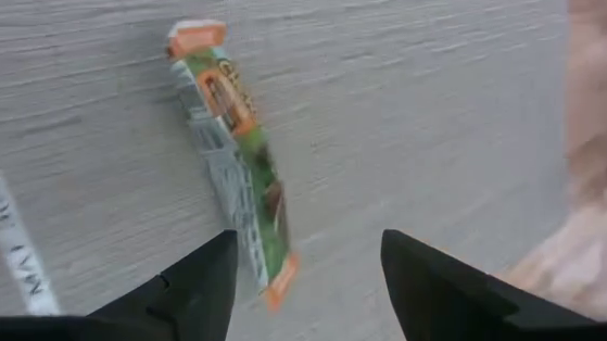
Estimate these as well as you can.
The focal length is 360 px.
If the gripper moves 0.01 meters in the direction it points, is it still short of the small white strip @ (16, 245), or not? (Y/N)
Y.

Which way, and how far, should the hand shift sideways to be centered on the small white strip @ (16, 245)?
Looks like 11.4 centimeters to the left.

